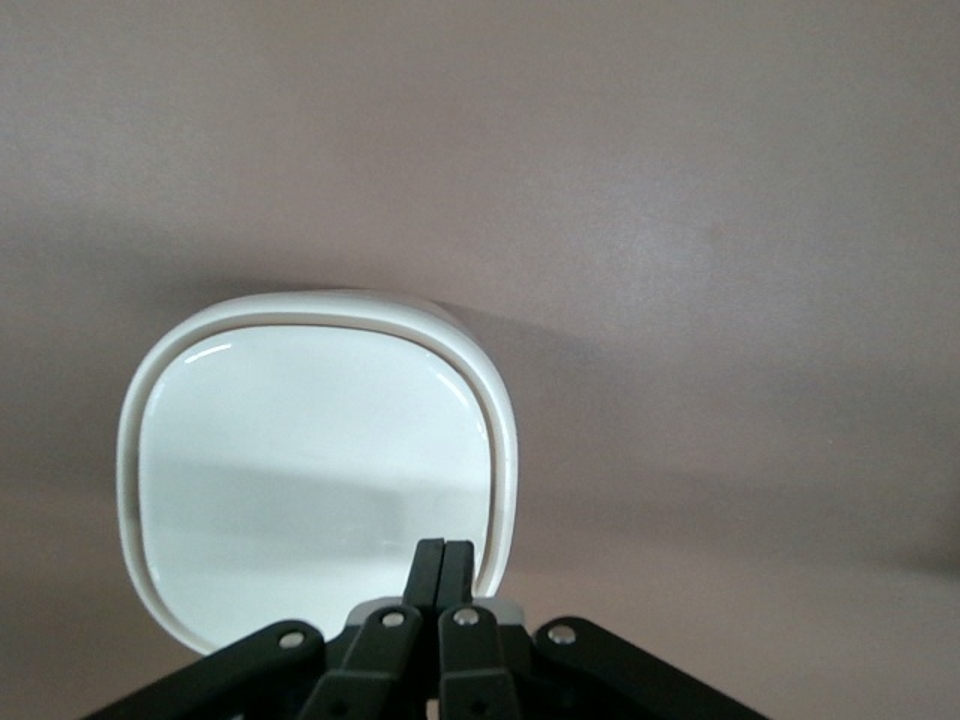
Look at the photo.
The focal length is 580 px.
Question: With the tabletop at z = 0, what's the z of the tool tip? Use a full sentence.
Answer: The fingertips are 6.7 in off the tabletop.

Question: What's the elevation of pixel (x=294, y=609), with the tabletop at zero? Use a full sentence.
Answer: Measured up from the tabletop, pixel (x=294, y=609) is at 5.2 in.

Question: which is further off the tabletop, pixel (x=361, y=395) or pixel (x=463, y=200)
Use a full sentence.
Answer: The one that's higher is pixel (x=361, y=395).

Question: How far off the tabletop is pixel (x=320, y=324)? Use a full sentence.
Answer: Pixel (x=320, y=324) is 4.8 in above the tabletop.

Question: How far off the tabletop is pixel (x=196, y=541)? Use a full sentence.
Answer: Pixel (x=196, y=541) is 5.1 in above the tabletop.

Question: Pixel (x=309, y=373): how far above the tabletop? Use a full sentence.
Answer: Relative to the tabletop, the height of pixel (x=309, y=373) is 5.1 in.

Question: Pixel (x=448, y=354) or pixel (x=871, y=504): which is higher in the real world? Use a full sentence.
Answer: Of pixel (x=448, y=354) and pixel (x=871, y=504), pixel (x=448, y=354) is higher.

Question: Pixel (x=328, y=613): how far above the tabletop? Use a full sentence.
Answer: Measured up from the tabletop, pixel (x=328, y=613) is at 5.2 in.

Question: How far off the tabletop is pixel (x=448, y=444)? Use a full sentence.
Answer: Relative to the tabletop, the height of pixel (x=448, y=444) is 5.3 in.

